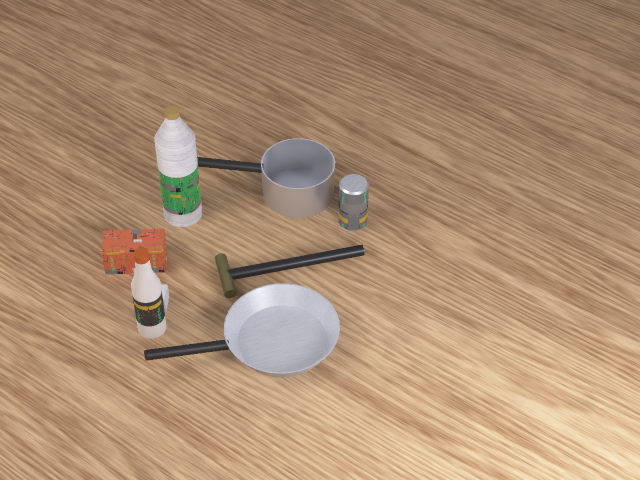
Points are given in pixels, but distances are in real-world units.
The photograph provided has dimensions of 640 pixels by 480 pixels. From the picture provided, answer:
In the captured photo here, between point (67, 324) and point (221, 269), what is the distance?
0.347 metres

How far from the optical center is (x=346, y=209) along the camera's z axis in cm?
270.4

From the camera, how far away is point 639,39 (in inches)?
127.87

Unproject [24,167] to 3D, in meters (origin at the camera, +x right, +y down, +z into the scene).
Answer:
(-0.705, -0.173, 2.892)

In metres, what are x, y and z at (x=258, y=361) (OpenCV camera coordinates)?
(-0.126, 0.249, 2.491)

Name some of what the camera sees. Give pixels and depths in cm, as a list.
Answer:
- pan (272,331): 254.6 cm
- box (125,245): 262.4 cm

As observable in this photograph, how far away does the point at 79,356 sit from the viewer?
8.211ft

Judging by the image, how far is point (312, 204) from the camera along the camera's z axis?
275.7cm

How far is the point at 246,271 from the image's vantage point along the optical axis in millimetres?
2636

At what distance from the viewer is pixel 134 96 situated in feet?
10.088

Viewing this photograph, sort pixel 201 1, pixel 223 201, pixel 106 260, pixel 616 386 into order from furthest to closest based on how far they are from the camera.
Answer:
pixel 201 1 > pixel 223 201 > pixel 106 260 > pixel 616 386

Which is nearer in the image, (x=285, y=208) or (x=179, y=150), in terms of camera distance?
(x=179, y=150)

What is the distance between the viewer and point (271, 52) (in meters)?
3.201

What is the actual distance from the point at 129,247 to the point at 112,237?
5.0 cm

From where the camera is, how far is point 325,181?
8.960 feet

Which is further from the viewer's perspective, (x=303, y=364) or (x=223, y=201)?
(x=223, y=201)

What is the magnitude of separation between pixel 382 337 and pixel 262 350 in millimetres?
253

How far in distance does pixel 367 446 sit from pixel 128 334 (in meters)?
0.566
